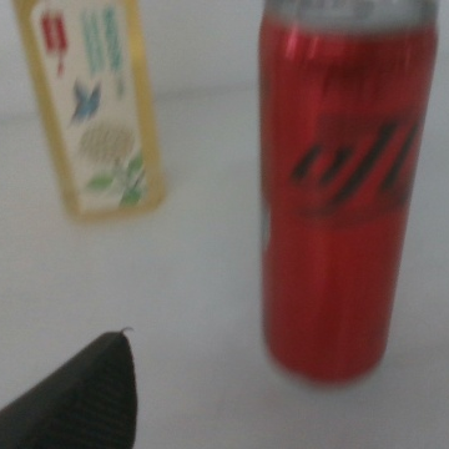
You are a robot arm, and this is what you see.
[INFO] gripper translation to the tea bottle at (100, 106) (centimeters): left: 10.2, then up: 2.3, then forward: 20.1
[INFO] fingers-to-red can at (347, 187) vertical offset, tool frame (centimeters): up: 1.9
[INFO] left or right from the gripper to the red can at (347, 187): right
[INFO] TCP to the red can at (347, 187) along tool axis (centimeters): 7.1
